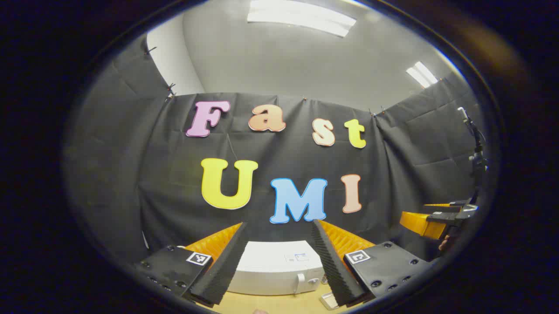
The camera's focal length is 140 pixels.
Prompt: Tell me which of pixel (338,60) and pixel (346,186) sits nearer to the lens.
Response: pixel (346,186)

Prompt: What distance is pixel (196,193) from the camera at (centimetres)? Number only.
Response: 68.2

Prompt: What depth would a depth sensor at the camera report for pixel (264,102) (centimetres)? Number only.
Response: 101.2

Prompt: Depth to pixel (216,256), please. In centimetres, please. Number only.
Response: 8.1

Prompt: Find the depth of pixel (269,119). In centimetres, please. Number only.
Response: 94.8

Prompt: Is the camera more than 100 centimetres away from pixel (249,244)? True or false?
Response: False.

